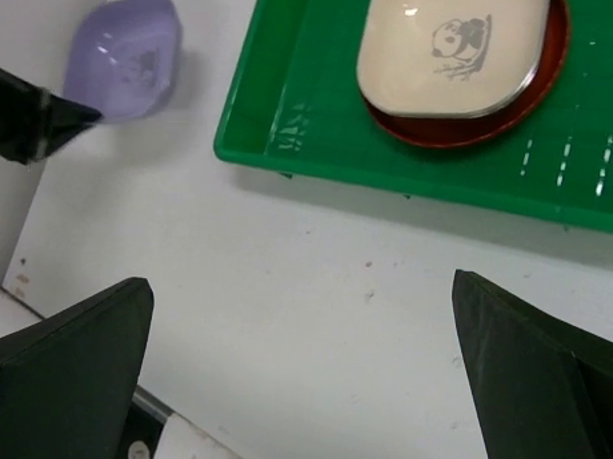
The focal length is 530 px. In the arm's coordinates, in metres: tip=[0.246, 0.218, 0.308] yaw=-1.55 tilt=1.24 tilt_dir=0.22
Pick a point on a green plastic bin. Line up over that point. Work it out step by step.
Green plastic bin: pixel (600, 160)
Where the gripper would land: (511, 346)
Gap right in the picture: about 0.079 m
Gap up in the picture: about 0.125 m
Picture right, in the arm's axes = (cos(yaw), sin(yaw)) = (cos(-1.55), sin(-1.55)) = (0.021, -1.000)
Picture up, in the arm's axes = (-sin(yaw), cos(yaw)) = (1.000, 0.021)
Move = gap right * picture right + gap up * picture up = 0.079 * (0.021, -1.000) + 0.125 * (1.000, 0.021) = (0.127, -0.076) m
New position = tip + move = (0.246, 0.218) + (0.127, -0.076) = (0.373, 0.142) m
Distance to move = sqrt(0.127^2 + (-0.076)^2) = 0.148 m
Lined up to begin with (within 0.02 m)? 0.148 >= 0.02, so no
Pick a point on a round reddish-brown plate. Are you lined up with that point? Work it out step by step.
Round reddish-brown plate: pixel (428, 133)
Where the gripper would land: (511, 346)
Gap right in the picture: about -0.039 m
Gap up in the picture: about 0.167 m
Picture right, in the arm's axes = (cos(yaw), sin(yaw)) = (cos(-1.55), sin(-1.55)) = (0.021, -1.000)
Picture up, in the arm's axes = (-sin(yaw), cos(yaw)) = (1.000, 0.021)
Move = gap right * picture right + gap up * picture up = -0.039 * (0.021, -1.000) + 0.167 * (1.000, 0.021) = (0.166, 0.043) m
New position = tip + move = (0.246, 0.218) + (0.166, 0.043) = (0.412, 0.261) m
Distance to move = sqrt(0.166^2 + 0.043^2) = 0.171 m
Lined up (within 0.02 m)? 0.171 >= 0.02, so no
